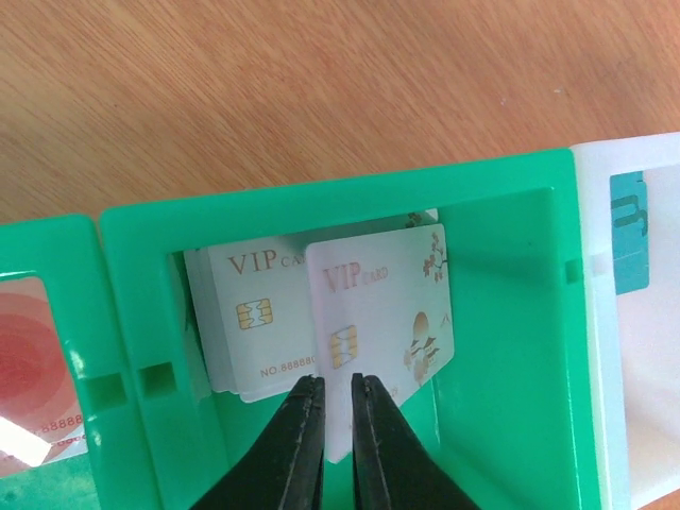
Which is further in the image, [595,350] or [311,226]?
[595,350]

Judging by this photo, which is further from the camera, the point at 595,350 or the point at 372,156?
the point at 372,156

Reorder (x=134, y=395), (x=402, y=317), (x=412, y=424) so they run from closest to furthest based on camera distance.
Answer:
(x=134, y=395), (x=402, y=317), (x=412, y=424)

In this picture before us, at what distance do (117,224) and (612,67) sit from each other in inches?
10.03

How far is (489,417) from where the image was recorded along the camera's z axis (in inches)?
6.25

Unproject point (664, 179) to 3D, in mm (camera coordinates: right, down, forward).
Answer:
(154, -34, 193)

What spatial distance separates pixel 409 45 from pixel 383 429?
0.166 meters

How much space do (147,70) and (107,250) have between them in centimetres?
9.9

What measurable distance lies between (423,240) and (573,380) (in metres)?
0.063

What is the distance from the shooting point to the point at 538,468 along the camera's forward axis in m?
0.139

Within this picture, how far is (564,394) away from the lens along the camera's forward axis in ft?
0.402

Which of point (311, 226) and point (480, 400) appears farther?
point (480, 400)

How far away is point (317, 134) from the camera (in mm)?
171

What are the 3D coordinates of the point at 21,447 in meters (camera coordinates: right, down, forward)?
(-0.093, 0.058, 0.122)

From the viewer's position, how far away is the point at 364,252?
0.402 feet

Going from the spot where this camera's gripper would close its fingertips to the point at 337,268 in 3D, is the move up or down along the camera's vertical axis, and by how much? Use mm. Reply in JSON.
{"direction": "up", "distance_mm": 29}

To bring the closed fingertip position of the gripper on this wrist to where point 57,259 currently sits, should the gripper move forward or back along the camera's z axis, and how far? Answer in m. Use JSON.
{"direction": "back", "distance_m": 0.019}

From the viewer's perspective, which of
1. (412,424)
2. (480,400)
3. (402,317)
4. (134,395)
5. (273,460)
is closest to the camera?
(273,460)

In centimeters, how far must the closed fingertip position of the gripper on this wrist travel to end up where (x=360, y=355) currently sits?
2.2

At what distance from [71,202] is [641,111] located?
0.928ft

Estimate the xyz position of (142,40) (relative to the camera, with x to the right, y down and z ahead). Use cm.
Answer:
(-6.9, -7.5, 14.7)

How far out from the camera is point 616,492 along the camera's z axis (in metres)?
0.129

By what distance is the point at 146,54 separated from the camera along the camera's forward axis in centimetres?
14.8

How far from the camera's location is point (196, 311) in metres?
0.138

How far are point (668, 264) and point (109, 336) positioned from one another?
238 mm

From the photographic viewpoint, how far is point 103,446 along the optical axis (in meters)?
0.081

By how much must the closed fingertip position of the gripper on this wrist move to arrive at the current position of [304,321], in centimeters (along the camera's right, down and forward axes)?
(-1.2, -0.9, 5.2)
